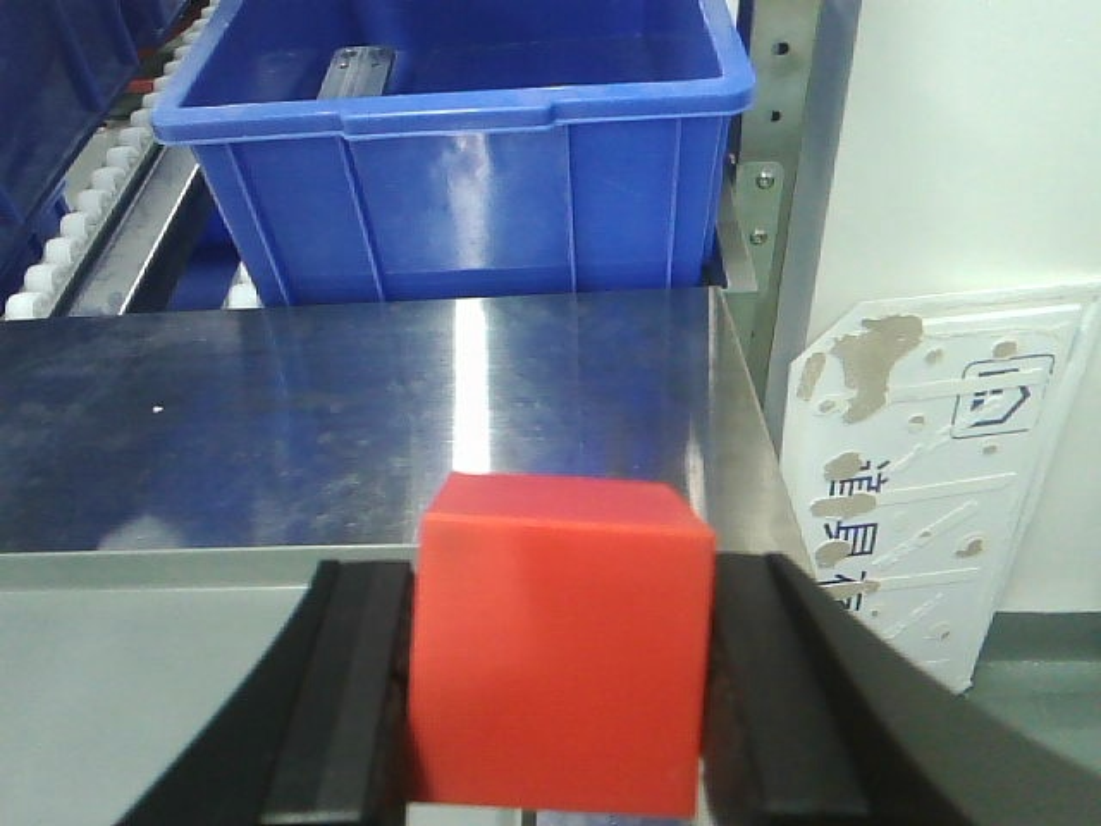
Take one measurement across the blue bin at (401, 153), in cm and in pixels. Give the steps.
True size ~ 31.9 cm
Edges: (195, 153), (723, 153)
Size in pixels = 723 - 195 = 528 px
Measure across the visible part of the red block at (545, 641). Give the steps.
True size ~ 3.2 cm
Edges: (414, 633), (706, 653)
Size in pixels = sqrt((706 - 414)**2 + (653 - 633)**2) = 293 px
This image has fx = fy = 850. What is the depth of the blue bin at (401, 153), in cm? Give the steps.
Distance = focal length * true size / size in pixels = 850 * 31.9 / 528 = 51.4 cm
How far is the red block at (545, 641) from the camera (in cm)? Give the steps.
Distance = focal length * true size / size in pixels = 850 * 3.2 / 293 = 9.3 cm
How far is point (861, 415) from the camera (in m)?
0.920
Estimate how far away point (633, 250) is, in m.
0.580
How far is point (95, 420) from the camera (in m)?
0.503
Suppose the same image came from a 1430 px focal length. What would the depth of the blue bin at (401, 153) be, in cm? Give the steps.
Distance = focal length * true size / size in pixels = 1430 * 31.9 / 528 = 86.4 cm
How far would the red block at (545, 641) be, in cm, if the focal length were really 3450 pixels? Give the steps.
Distance = focal length * true size / size in pixels = 3450 * 3.2 / 293 = 37.7 cm
